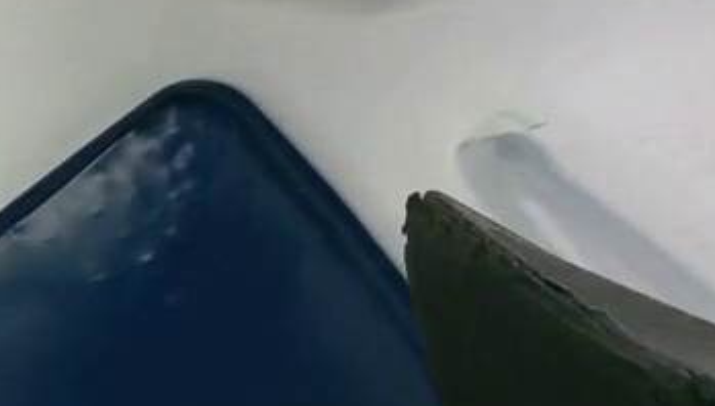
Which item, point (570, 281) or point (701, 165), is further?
point (701, 165)

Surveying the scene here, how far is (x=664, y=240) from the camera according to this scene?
34.9 cm

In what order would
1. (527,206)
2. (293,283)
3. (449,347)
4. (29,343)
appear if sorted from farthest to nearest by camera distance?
(527,206), (293,283), (29,343), (449,347)

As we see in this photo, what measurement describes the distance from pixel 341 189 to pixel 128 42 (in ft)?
0.28

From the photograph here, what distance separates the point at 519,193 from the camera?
12.79 inches

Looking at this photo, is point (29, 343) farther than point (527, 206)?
No

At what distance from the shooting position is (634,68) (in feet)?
1.12

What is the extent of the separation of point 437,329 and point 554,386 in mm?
39

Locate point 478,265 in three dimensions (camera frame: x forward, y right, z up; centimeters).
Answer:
(12.4, 1.5, -0.8)

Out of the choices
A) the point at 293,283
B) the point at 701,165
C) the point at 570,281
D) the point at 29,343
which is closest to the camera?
the point at 570,281

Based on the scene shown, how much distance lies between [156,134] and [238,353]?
7.4cm

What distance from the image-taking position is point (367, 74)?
30.1 cm

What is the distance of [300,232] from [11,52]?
0.11 m

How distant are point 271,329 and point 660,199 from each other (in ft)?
0.50

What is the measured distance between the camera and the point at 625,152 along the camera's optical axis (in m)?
0.34

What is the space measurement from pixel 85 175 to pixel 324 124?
0.08m

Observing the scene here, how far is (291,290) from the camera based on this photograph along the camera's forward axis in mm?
290

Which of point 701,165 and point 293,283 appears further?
point 701,165

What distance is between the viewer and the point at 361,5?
0.982ft

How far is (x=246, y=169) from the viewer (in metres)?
0.28

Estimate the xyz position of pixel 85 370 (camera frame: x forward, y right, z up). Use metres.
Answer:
(0.264, -0.083, -0.051)

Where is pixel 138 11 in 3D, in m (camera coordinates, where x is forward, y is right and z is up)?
(0.269, -0.069, 0.060)

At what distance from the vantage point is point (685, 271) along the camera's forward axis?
1.156ft
